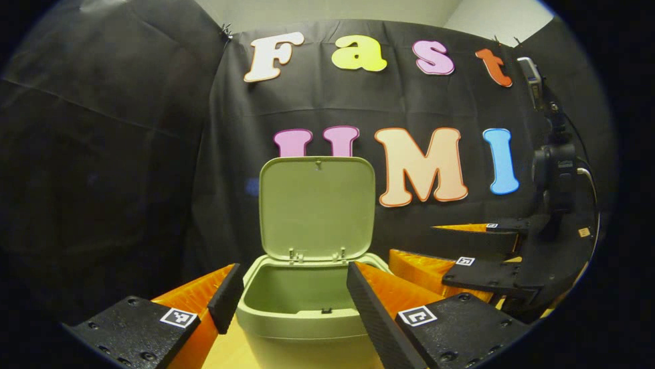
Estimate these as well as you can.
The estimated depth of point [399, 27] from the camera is 71cm.
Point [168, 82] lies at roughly 48cm from the camera.
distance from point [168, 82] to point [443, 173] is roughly 102cm
